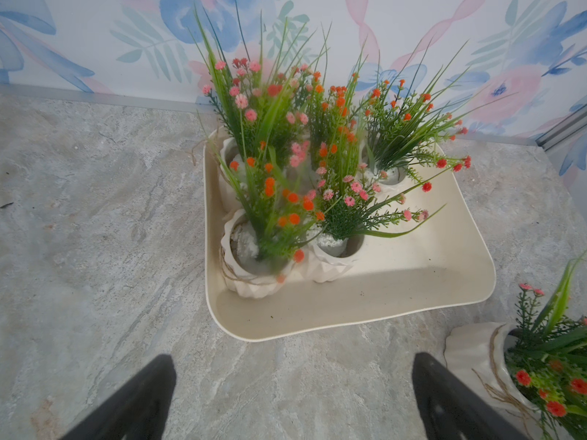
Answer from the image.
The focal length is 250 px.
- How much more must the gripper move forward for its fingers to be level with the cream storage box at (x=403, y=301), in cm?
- Approximately 20.8 centimeters.
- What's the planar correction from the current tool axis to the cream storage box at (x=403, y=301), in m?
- Right 0.159 meters, down 0.167 meters.
